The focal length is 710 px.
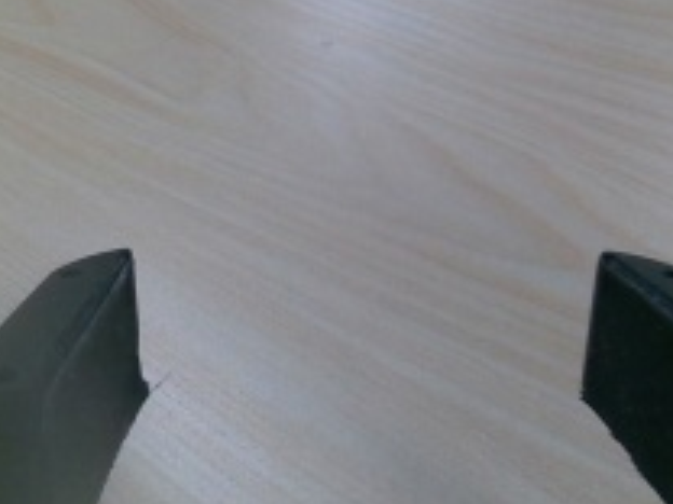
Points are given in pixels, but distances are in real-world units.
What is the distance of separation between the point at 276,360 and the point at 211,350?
16mm

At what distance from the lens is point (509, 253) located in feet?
0.59

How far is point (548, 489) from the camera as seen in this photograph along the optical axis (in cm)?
14.4

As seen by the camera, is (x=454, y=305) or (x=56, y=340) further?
(x=454, y=305)

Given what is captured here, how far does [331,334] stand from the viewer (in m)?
0.17

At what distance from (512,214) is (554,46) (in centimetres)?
7.6

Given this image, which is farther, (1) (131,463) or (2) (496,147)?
(2) (496,147)

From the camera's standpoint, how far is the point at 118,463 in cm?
14.9

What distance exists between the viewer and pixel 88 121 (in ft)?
0.71

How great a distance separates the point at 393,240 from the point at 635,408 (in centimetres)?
10.0

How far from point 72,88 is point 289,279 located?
108 mm

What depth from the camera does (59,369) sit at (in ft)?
0.23

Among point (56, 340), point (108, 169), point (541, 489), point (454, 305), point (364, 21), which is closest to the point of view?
point (56, 340)

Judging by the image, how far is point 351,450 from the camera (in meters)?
0.15

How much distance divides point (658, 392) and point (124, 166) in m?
0.16

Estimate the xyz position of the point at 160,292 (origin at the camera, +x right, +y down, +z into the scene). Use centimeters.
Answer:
(-4.5, 1.0, 17.6)

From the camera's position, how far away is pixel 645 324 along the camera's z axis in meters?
0.09

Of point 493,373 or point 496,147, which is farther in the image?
point 496,147

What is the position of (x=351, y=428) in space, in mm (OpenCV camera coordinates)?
(3, 38, 153)

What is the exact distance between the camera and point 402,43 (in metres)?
0.24

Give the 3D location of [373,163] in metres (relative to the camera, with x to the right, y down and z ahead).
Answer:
(0.010, -0.025, 0.201)

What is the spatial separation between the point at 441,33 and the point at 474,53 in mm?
15

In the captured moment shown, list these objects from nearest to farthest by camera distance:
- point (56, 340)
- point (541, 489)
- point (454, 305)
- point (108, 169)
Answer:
point (56, 340), point (541, 489), point (454, 305), point (108, 169)
